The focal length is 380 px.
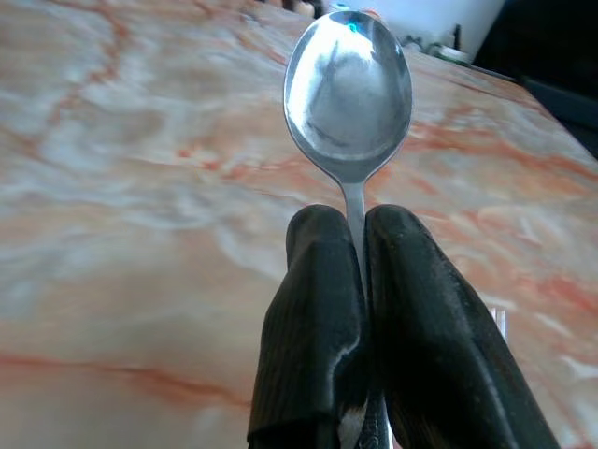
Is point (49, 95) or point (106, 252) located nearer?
point (106, 252)

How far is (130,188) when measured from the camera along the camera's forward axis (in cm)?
22.1

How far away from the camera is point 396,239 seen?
0.076m

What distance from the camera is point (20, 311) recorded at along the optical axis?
0.494 feet

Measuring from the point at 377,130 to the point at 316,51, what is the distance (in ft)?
0.105

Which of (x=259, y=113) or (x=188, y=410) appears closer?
(x=188, y=410)

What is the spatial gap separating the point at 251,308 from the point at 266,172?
4.65 inches

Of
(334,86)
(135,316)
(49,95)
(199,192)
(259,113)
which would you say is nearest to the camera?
(334,86)

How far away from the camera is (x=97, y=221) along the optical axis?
0.643 ft

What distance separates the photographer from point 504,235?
285 mm

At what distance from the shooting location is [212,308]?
17.4cm

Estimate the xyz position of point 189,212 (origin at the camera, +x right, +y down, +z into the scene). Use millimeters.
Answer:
(-64, -6, 218)

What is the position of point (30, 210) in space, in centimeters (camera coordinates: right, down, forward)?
(-13.7, -0.7, 19.0)

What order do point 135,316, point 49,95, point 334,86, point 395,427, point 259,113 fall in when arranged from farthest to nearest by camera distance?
point 259,113
point 49,95
point 135,316
point 334,86
point 395,427

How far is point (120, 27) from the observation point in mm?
416

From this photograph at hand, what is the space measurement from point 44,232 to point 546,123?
0.646 metres

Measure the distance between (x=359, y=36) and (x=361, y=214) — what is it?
59 mm

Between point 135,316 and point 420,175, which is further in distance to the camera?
point 420,175

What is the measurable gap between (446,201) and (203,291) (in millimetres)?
211

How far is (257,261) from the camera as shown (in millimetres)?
203

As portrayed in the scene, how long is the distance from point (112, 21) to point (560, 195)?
1.687ft

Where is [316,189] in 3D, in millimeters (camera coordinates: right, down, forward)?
(12, -25, 268)

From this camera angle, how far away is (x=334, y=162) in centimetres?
11.9
